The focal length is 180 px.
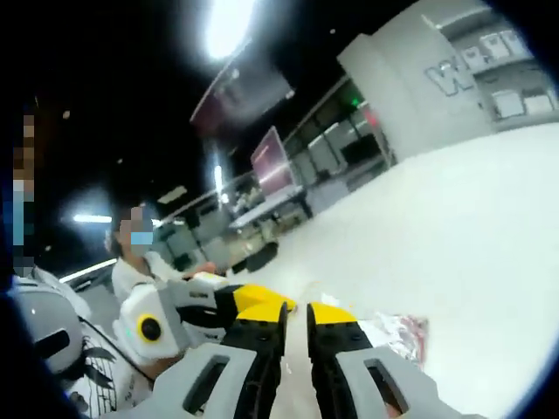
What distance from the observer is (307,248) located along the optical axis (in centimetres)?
44.5

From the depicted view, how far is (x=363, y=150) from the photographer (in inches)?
113.34

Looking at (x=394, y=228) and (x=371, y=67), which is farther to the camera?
(x=371, y=67)

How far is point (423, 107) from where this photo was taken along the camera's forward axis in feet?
5.67

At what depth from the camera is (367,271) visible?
236mm

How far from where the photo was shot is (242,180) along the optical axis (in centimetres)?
453.2

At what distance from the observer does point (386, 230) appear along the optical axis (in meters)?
0.32

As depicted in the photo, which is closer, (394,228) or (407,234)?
(407,234)

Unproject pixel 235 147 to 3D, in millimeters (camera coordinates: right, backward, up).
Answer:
(-258, -762, 314)

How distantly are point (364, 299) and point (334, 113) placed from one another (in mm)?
4068

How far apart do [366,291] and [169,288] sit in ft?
0.71

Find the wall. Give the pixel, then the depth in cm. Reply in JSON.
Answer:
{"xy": [410, 79], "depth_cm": 164.2}

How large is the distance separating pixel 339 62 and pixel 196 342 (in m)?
3.54

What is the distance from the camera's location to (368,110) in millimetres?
2342

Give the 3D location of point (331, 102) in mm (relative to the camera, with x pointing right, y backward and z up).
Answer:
(834, -3358, 2480)

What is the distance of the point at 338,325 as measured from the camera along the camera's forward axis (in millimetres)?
73

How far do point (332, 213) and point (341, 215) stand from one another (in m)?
0.08

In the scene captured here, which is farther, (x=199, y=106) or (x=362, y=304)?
(x=199, y=106)
